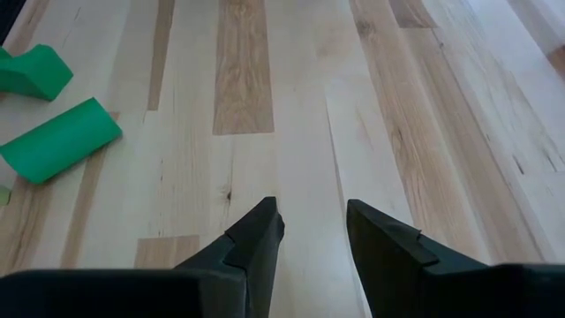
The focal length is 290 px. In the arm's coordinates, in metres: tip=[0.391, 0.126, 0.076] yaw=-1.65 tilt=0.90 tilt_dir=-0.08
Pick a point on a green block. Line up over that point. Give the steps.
Green block: at (36, 74)
Spot straight below the gripper: (302, 256)
Error right in the image ≈ -0.192 m
Error up in the image ≈ 0.117 m
Image right, in the arm's axes = (cos(yaw), sin(yaw)) = (cos(-1.65), sin(-1.65)) = (-0.079, -0.997)
Image up, in the arm's axes = (-sin(yaw), cos(yaw)) = (0.997, -0.079)
Move = error right × image right + error up × image up = -0.192 × (-0.079, -0.997) + 0.117 × (0.997, -0.079) = (0.132, 0.182) m
Target = tip + move = (0.391, 0.126) + (0.132, 0.182) = (0.523, 0.308) m
Distance to move = √(0.132² + 0.182²) = 0.225 m
Lined up before moving (within 0.02 m)? 0.225 ≥ 0.02, so no
